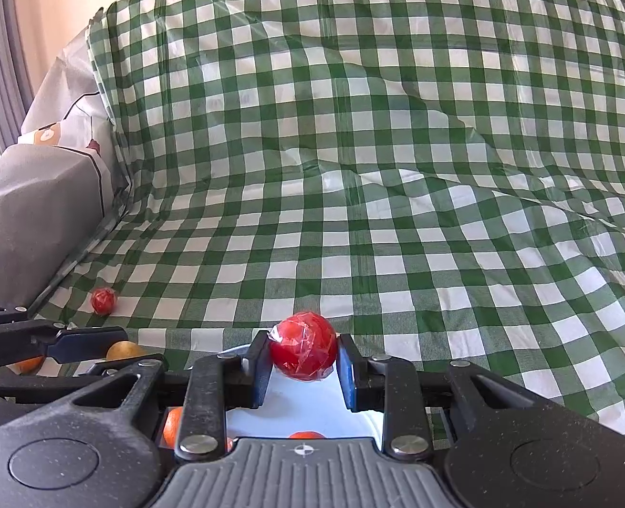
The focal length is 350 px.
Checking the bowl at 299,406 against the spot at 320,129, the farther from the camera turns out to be the spot at 320,129.
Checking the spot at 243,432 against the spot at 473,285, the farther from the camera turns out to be the spot at 473,285.
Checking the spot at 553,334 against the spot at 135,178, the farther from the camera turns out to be the spot at 135,178.
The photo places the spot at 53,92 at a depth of 56.1 cm.
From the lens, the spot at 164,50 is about 53.5 cm away.
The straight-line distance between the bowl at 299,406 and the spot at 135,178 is 51.3 cm.
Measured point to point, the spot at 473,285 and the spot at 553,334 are 10.8 cm apart.
